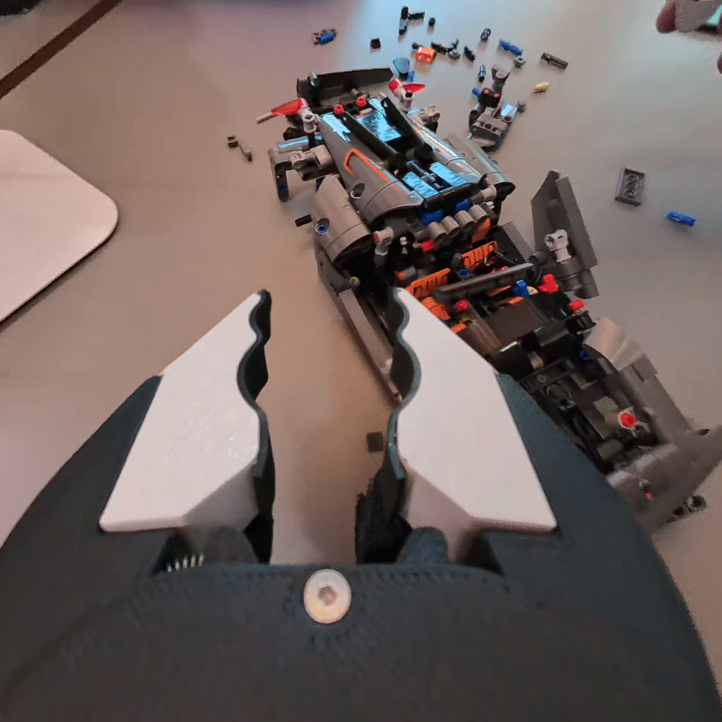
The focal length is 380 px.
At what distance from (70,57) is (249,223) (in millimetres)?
271

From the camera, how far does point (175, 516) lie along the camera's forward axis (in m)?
0.062

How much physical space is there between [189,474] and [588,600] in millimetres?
64

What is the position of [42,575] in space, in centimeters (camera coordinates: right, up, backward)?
(-4.6, -3.1, -5.4)

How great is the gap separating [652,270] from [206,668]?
1.001 ft

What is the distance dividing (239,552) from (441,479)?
36mm

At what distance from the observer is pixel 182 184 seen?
0.259 m

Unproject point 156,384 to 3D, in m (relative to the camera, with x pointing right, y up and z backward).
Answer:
(-0.049, -0.005, -0.086)

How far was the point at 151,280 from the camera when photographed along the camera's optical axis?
0.228m

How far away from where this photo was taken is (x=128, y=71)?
0.302 m

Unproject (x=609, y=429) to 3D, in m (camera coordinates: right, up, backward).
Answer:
(0.107, -0.028, -0.179)

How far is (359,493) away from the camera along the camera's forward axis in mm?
192

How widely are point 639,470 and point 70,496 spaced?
190 millimetres

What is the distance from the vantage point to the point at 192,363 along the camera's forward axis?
93mm

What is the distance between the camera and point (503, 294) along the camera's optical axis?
20.0 centimetres

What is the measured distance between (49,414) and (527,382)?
24.4 cm

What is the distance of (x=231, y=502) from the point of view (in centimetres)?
6.8

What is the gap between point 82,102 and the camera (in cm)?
28.4
